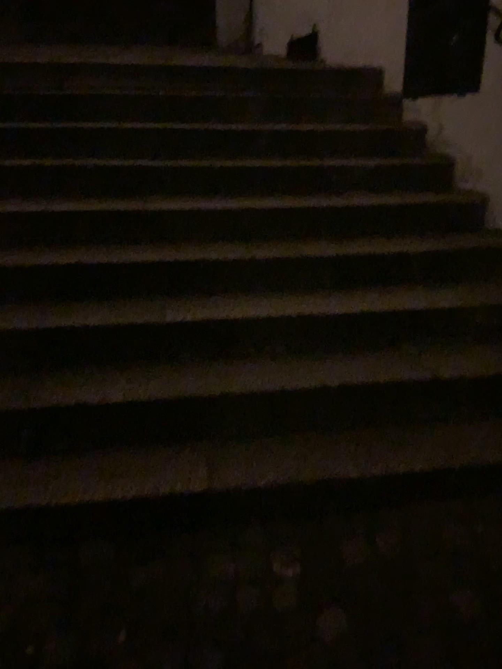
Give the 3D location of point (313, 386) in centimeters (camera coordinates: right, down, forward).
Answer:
(23, 21, 196)

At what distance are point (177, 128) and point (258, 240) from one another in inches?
45.4

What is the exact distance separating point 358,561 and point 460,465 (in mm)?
522

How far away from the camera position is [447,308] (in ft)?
7.70

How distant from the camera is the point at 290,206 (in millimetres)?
2672

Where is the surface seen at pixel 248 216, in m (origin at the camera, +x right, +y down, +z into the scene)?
(-0.01, -0.51, 2.59)

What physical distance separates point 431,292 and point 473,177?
0.85m

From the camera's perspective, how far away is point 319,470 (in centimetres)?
180

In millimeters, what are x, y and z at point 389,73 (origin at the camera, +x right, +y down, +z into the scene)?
(908, -1653, 3613)

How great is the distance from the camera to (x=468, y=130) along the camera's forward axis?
2.82 metres

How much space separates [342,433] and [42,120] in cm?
243

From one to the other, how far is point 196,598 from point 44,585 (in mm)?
405

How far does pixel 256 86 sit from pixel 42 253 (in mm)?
1736

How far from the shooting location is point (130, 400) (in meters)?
1.88

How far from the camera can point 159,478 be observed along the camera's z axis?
173 cm

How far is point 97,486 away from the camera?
1676mm

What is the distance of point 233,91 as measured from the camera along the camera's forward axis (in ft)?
10.9

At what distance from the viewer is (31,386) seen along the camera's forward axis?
6.28 ft
